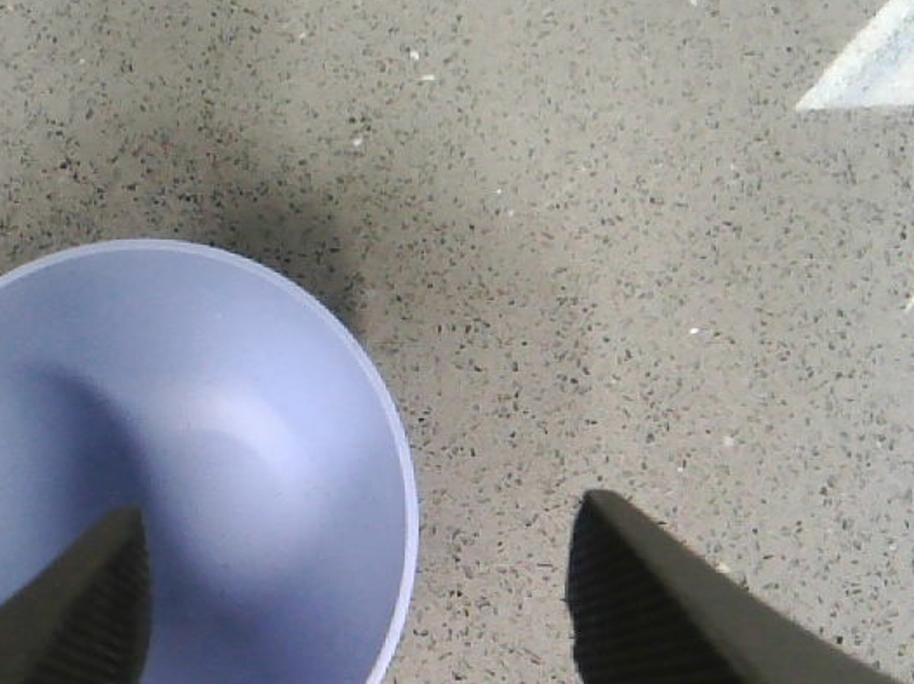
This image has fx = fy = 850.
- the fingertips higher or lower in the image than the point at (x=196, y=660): higher
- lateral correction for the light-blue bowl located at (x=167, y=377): left
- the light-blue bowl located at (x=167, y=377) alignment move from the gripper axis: 2.4 inches left and 1.5 inches down
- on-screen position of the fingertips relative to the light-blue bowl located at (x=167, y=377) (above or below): below
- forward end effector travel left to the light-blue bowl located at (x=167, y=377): 6.1 inches
